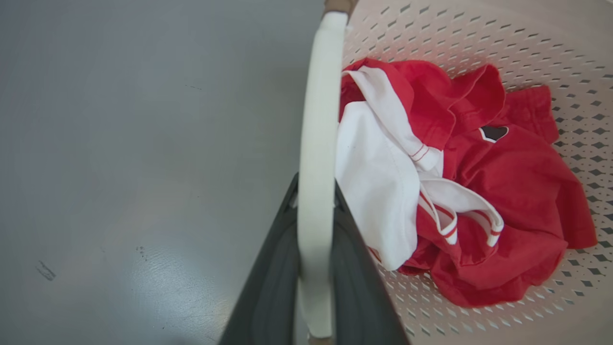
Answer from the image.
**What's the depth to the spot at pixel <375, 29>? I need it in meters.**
0.146 m

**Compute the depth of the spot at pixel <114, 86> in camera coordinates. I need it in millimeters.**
213 mm

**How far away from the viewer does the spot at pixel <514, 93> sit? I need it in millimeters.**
197 mm

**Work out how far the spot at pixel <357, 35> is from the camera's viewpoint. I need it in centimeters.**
14.7 cm

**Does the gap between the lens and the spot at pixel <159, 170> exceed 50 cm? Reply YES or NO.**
NO

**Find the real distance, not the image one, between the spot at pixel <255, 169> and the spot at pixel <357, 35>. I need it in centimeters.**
15.7 cm

